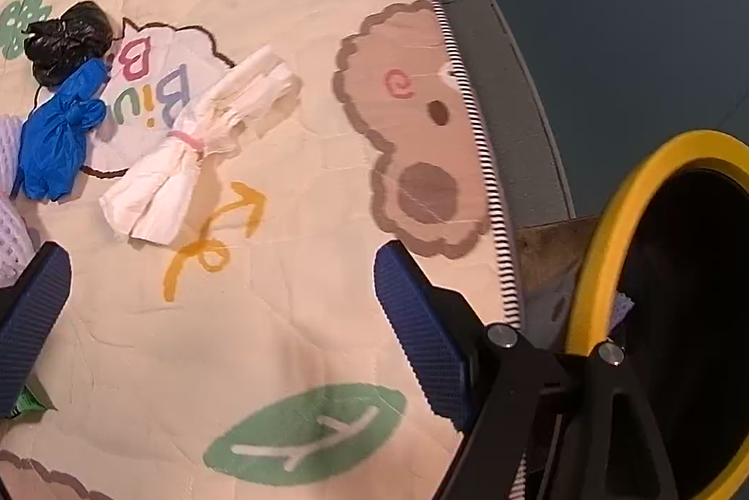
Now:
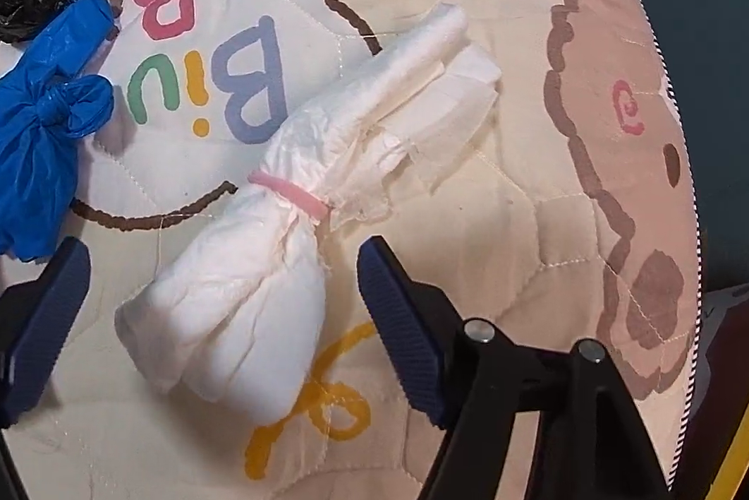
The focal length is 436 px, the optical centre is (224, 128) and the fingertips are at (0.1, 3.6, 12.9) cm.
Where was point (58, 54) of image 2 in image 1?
[77, 89]
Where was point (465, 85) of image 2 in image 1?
[271, 82]
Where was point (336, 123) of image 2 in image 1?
[200, 103]
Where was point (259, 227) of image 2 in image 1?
[166, 149]
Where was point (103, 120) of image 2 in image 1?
[100, 120]
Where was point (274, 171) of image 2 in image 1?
[175, 128]
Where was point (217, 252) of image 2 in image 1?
[147, 163]
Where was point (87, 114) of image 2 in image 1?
[92, 116]
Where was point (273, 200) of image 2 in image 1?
[173, 139]
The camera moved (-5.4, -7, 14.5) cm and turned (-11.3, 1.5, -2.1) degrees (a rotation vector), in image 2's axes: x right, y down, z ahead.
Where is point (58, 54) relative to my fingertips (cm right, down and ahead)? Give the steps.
Match in image 1: (77, 89)
Lens distortion: small
Without the rotation = (77, 89) rotated by (11.3, -1.5, 2.1) degrees = (61, -7)
Parallax in y = -7 − 54 = -61 px
Pixels from centre = -7 − 128 = -135 px
Depth = (focal length × move down − pixels from centre × move ahead) ÷ parallax = (436 × (-7) − (-135) × 14.5) ÷ (-61) = (-3052 − (-1957.5)) ÷ (-61) = -1094.5 ÷ (-61) = 17.9 cm
Right of the camera ≈ -7.2 cm
Down from the camera ≈ -3.3 cm
Offset = (right, down, depth) − fingertips = (-7.2, -3.3, 17.9) − (0.1, 3.6, 12.9) = (-7.3, -6.9, 5.0) cm
Between the fingers? no
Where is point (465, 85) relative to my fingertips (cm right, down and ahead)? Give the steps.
Match in image 1: (271, 82)
Lens distortion: too large to triangulate
Depth by eye ≈ 12.9 cm
Right of the camera ≈ 8.1 cm
Down from the camera ≈ -1.5 cm
Offset = (right, down, depth) − fingertips = (8.1, -1.5, 12.9) − (0.1, 3.6, 12.9) = (8.0, -5.1, 0.0) cm
Between the fingers? no
